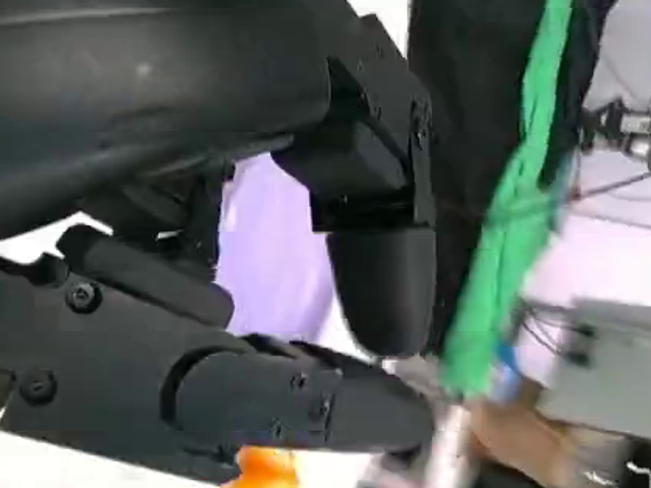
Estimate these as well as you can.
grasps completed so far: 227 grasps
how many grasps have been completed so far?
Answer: 227 grasps
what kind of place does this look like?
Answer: it looks like a cluttered indoor workspace or lab with equipment around.
Taking 0.7 ft as the threshold, is the point at (277, 244) beyond it from the camera?
Answer: Yep.
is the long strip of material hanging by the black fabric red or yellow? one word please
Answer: green
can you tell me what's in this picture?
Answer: a black robot gripper fills the left side, with a light purple object behind it, a bit of something orange below, and a bright green strip of material over black on the right.
